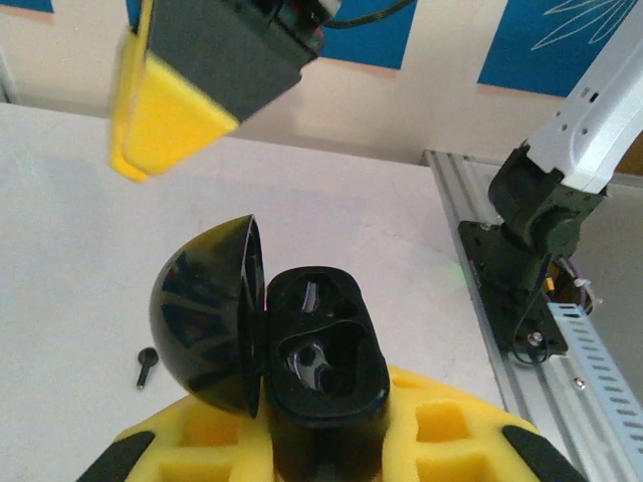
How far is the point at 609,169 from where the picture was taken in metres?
0.333

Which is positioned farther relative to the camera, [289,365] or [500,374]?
[500,374]

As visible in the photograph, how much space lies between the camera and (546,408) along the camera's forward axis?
0.338 metres

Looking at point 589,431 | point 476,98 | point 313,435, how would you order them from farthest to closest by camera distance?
1. point 476,98
2. point 589,431
3. point 313,435

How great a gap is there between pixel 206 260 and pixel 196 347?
0.049 ft

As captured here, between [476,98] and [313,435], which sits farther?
[476,98]

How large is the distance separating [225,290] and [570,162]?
358 millimetres

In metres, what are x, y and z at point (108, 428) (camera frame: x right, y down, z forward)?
(-0.153, 0.135, 0.279)

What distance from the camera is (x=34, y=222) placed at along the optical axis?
42.6 cm

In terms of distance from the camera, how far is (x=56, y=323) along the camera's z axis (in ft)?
1.104

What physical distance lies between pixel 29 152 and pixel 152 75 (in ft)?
1.744

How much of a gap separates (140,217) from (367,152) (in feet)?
1.328

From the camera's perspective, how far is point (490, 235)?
50.4cm

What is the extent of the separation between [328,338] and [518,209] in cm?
34.8

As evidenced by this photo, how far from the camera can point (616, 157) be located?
1.073ft

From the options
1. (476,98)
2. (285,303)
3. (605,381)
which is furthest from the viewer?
(476,98)

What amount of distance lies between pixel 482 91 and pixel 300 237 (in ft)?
1.317

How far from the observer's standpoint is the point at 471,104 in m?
0.645

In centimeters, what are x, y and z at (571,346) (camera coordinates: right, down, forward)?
(25.1, 10.9, 39.4)

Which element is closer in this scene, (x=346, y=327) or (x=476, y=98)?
(x=346, y=327)

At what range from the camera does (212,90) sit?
133 mm

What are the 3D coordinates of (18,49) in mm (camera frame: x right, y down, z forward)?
(-480, -299, 619)

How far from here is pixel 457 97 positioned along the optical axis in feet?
2.092
